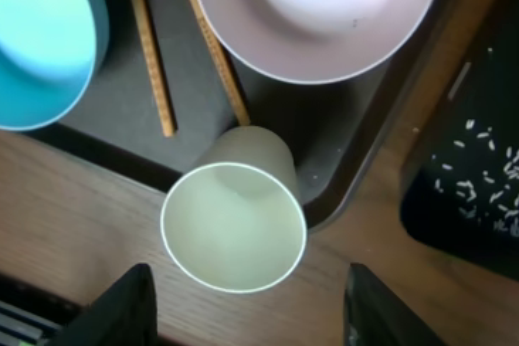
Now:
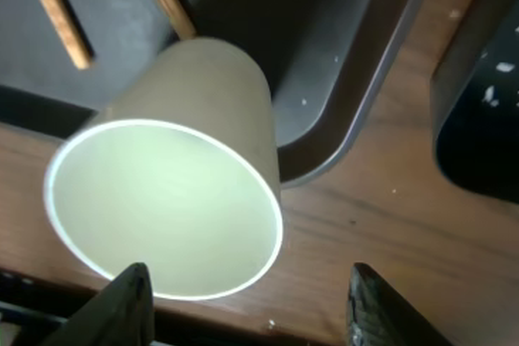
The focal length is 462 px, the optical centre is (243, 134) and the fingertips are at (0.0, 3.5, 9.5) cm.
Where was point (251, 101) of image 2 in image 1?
[286, 167]
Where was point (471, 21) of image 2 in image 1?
[425, 134]
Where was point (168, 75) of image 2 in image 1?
[240, 145]
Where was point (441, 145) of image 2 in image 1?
[404, 208]
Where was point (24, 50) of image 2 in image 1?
[128, 121]
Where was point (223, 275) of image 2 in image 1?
[258, 275]
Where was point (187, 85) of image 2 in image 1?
[254, 152]
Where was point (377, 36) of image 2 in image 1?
[367, 137]
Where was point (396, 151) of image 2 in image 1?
[372, 219]
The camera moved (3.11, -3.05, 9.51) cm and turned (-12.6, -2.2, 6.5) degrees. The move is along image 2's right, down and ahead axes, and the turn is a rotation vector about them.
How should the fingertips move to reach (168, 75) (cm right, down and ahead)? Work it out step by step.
Same point in image 1: (240, 145)
Lens distortion: small
Without the rotation = (240, 145) rotated by (12.6, 2.2, -6.5) degrees = (253, 42)
Disparity in x = 253 - 168 = 85 px
Pixels from centre = 253 - 243 = 10 px
Depth = (focal length · move right - pixels from centre · move ahead) / disparity = (462 · 3.11 - 10 · 9.51) / 85 = (1436.82 - 95.1) / 85 = 1341.72 / 85 = 15.8 cm
Right of the camera = (x - centre x) · depth / focal length = (168 - 243) · 15.8 / 462 = -2.6 cm
Down from the camera = (y - centre y) · depth / focal length = (75 - 134) · 15.8 / 462 = -2.0 cm
From the fingertips = (right, down, depth) - fingertips = (-2.6, -2.0, 15.8) - (0.0, 3.5, 9.5) = (-2.6, -5.5, 6.3) cm
Between the fingers? no
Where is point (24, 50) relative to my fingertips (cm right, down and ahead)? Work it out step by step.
Same point in image 1: (128, 121)
Lens distortion: small
Without the rotation = (128, 121) rotated by (12.6, 2.2, -6.5) degrees = (137, 30)
Disparity in x = 137 - 24 = 113 px
Pixels from centre = 137 - 243 = -106 px
Depth = (focal length · move right - pixels from centre · move ahead) / disparity = (462 · 3.11 - (-106) · 9.51) / 113 = (1436.82 - (-1008.06)) / 113 = 2444.88 / 113 = 21.6 cm
Right of the camera = (x - centre x) · depth / focal length = (24 - 243) · 21.6 / 462 = -10.2 cm
Down from the camera = (y - centre y) · depth / focal length = (50 - 134) · 21.6 / 462 = -3.9 cm
From the fingertips = (right, down, depth) - fingertips = (-10.2, -3.9, 21.6) - (0.0, 3.5, 9.5) = (-10.2, -7.4, 12.1) cm
Between the fingers? no
